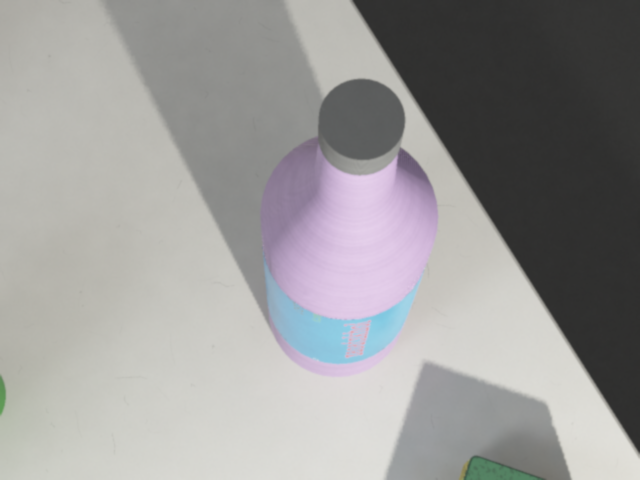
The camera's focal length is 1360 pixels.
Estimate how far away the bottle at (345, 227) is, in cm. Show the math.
Physical span: about 7.4 cm
Opposite edges: (262, 234), (437, 220)
Apparent span = sqrt((437 - 262)^2 + (234 - 220)^2) = 176 px
Distance = focal length * physical span / apparent span = 1360 * 7.4 / 176 = 57.2 cm
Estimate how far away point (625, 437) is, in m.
0.74
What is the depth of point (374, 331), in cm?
64.2
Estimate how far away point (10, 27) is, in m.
0.80
